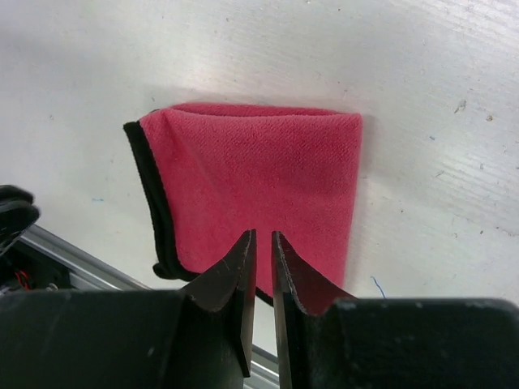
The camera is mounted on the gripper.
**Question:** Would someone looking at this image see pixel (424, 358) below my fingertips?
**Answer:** Yes.

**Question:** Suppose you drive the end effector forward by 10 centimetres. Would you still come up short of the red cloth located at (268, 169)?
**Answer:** No.

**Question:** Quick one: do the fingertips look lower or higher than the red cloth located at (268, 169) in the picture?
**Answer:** Lower.

